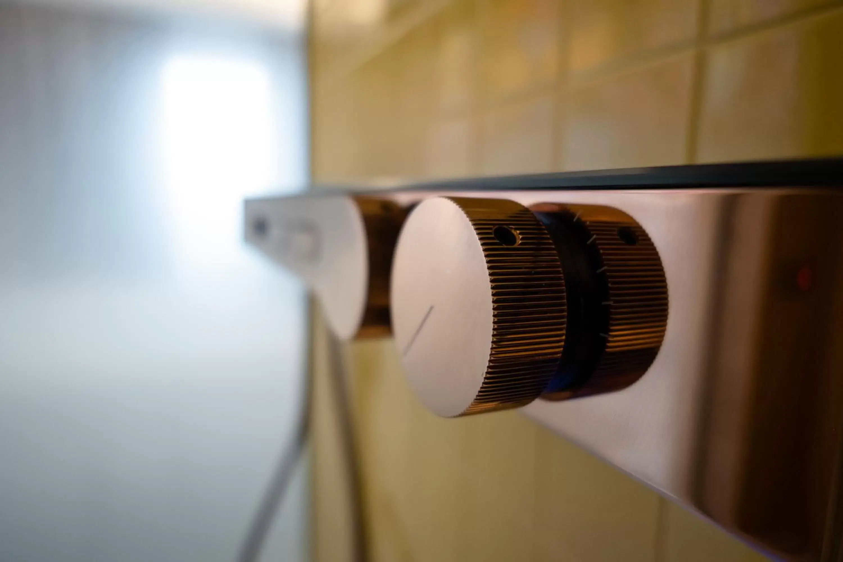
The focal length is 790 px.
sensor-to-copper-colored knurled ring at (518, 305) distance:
0.180 m
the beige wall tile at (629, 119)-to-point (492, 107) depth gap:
0.087 m
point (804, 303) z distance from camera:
0.163 m
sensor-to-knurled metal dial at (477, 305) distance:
0.186 m
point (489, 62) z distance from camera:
0.359 m
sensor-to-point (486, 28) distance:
0.359 m
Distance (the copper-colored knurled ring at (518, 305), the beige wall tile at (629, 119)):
0.118 m
